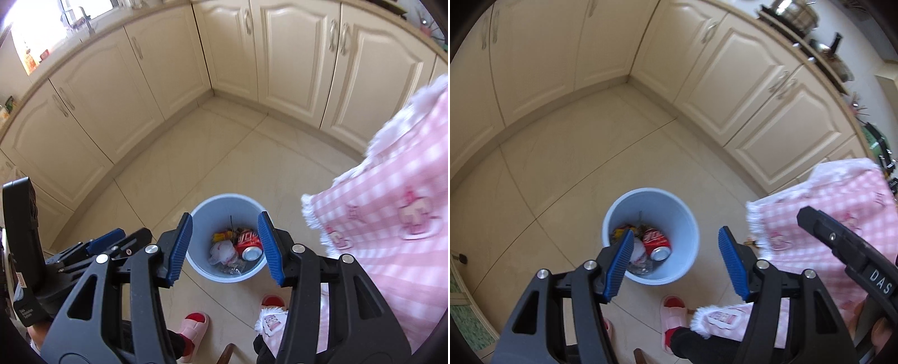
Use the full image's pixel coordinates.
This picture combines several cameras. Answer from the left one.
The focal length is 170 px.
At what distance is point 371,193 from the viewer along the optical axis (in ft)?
0.419

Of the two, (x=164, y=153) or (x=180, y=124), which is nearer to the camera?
(x=164, y=153)

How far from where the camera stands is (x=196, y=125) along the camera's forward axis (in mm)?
1099

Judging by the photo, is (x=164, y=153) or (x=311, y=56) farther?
(x=164, y=153)

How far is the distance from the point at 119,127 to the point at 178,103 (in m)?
0.418

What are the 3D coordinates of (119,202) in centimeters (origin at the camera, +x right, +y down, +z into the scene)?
(-61.0, 17.4, 85.0)

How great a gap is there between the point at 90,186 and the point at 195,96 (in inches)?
36.45

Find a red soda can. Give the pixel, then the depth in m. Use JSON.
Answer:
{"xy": [248, 243], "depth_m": 0.547}

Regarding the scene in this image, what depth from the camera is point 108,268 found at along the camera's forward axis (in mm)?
56

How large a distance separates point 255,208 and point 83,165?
3.040 feet

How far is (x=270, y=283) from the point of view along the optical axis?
0.542 metres

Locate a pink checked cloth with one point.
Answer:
[392,219]

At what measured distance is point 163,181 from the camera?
0.885m

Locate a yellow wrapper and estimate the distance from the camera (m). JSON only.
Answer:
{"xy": [220, 236], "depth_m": 0.623}

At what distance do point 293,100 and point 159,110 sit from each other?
0.783 metres

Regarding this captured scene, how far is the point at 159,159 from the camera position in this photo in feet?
3.205

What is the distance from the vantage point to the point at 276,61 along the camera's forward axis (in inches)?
27.49

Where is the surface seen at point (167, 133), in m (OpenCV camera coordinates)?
(-0.394, -0.268, 1.105)

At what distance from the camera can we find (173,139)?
105.3 centimetres

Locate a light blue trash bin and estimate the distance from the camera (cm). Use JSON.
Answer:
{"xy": [201, 215], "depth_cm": 50.9}

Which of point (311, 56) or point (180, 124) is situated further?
point (180, 124)

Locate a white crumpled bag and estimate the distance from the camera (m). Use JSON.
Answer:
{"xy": [223, 251], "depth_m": 0.542}
